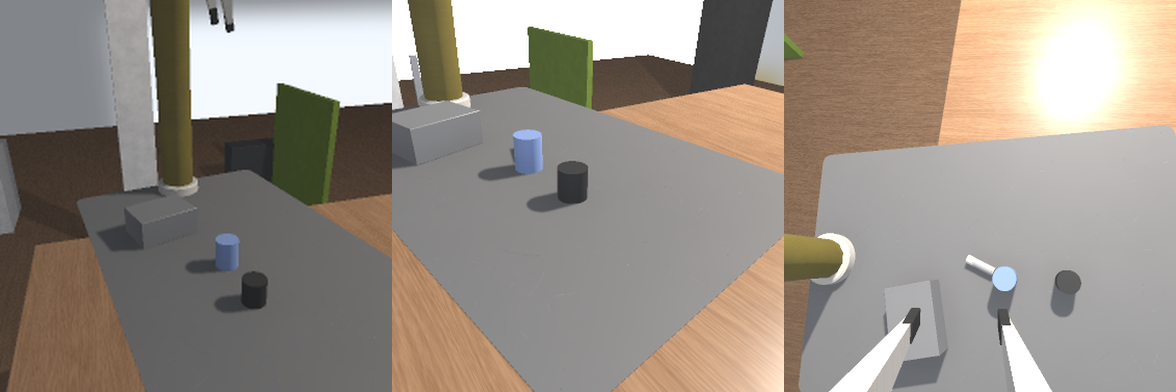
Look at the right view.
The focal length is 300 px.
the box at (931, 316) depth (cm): 44.1
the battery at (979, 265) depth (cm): 48.2
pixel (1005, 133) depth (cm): 54.6
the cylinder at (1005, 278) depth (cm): 44.0
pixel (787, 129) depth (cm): 171.2
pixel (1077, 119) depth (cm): 53.0
